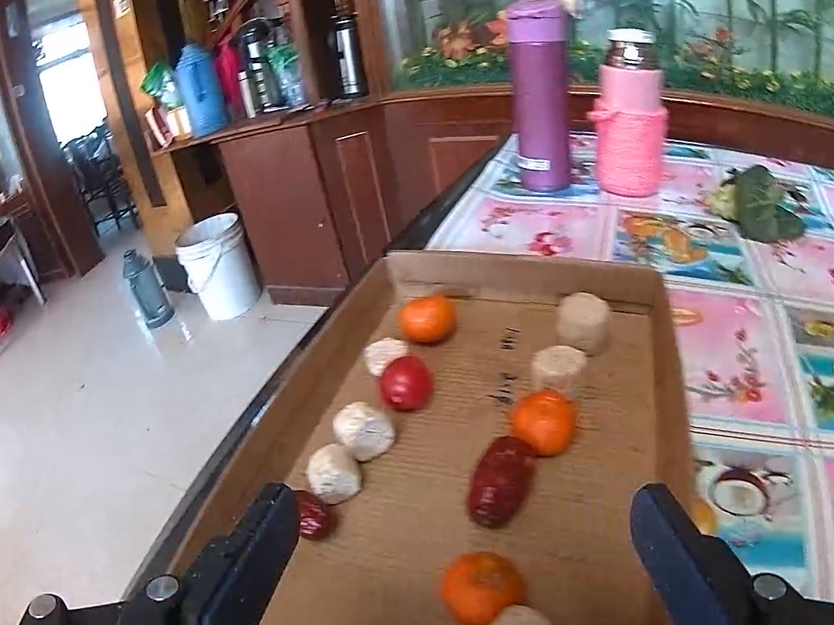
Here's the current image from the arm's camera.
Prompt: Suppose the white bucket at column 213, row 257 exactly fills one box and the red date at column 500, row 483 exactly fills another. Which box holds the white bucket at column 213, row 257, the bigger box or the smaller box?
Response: The bigger box

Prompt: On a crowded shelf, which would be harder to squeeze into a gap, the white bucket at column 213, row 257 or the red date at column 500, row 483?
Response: The white bucket

